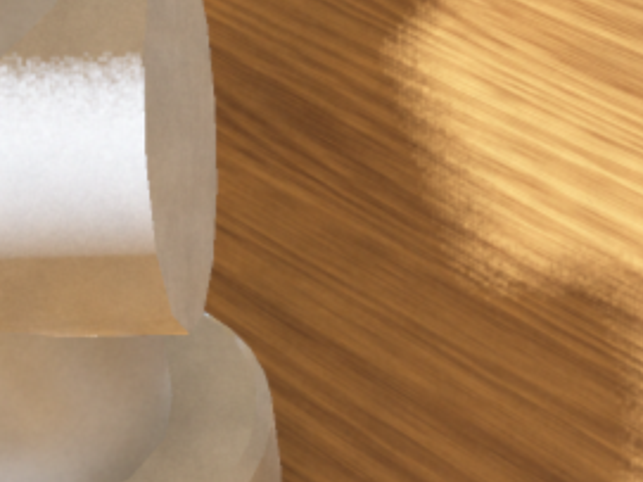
- Determine whether the spot at 266,419 or the spot at 58,269 is closer to the camera.
- The spot at 58,269
- I want the one farther from the camera, the spot at 281,328 or the spot at 53,321.
- The spot at 281,328
- How far apart are the spot at 266,419 and the spot at 162,407 in real space, point to point? In cm, please.
- 3.1 cm
